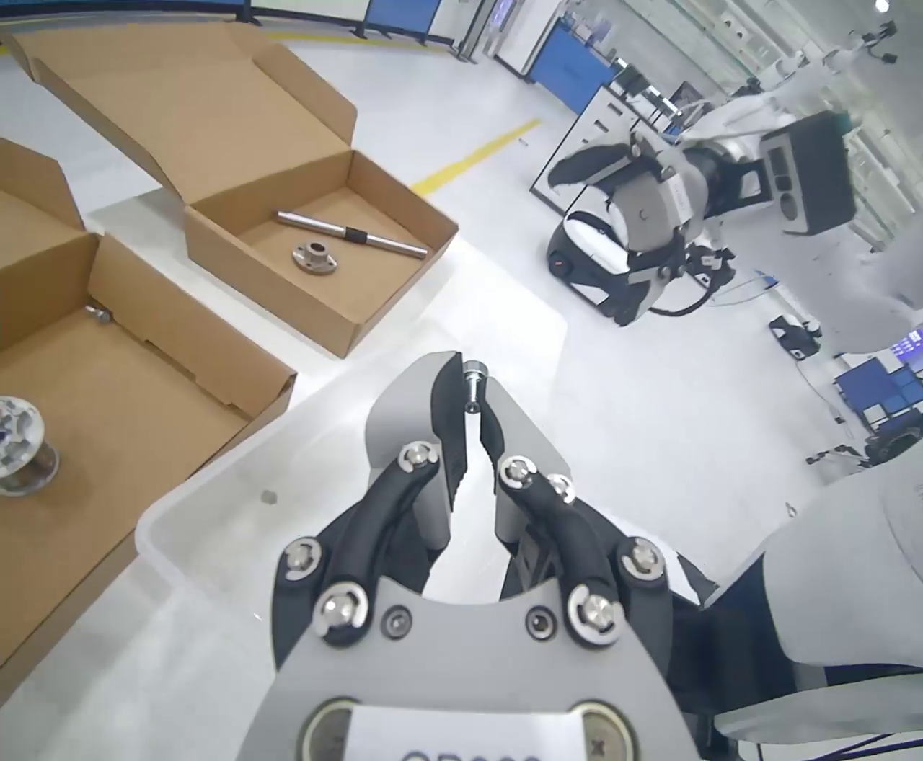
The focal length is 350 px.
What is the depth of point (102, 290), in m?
0.306
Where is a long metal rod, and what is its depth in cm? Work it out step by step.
Position in the image: (357, 236)
Edges: (276, 215), (427, 254)
Apparent size = √((427 - 276)² + (254 - 215)²) = 156 px
Actual size ≈ 23.5 cm
Depth = focal length · actual size / apparent size = 350 · 23.5 / 156 = 52.7 cm
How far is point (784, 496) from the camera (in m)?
2.616
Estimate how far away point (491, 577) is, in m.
0.368
